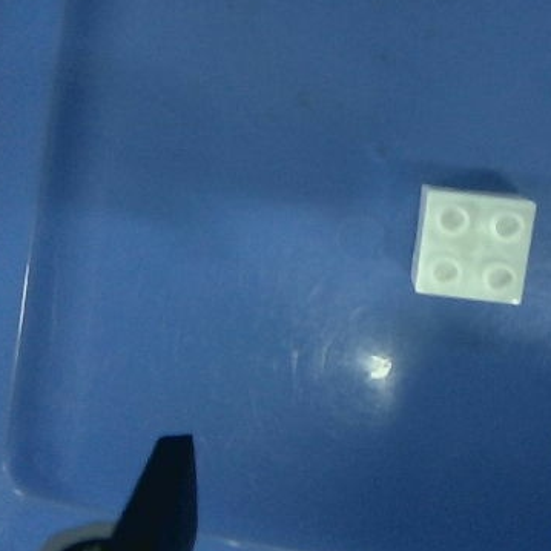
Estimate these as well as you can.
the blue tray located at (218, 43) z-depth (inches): 9.1
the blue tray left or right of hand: left
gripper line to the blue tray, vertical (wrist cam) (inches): up 3.9
